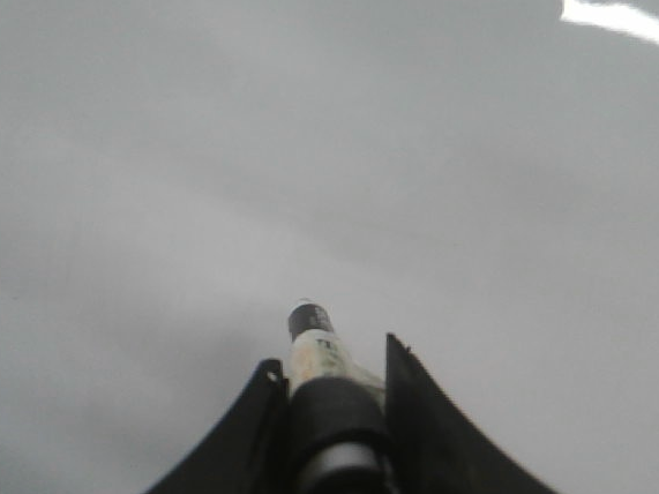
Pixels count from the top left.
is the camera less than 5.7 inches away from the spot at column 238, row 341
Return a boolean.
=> False
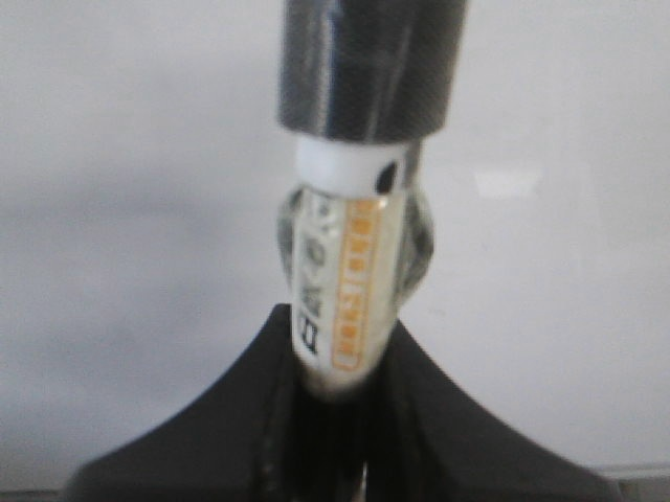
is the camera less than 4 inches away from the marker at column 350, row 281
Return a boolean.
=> True
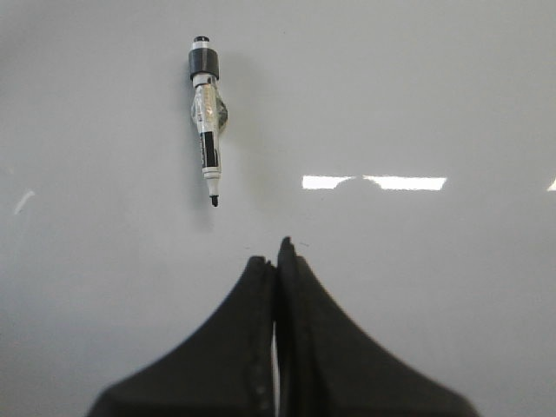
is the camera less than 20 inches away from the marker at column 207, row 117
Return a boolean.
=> True
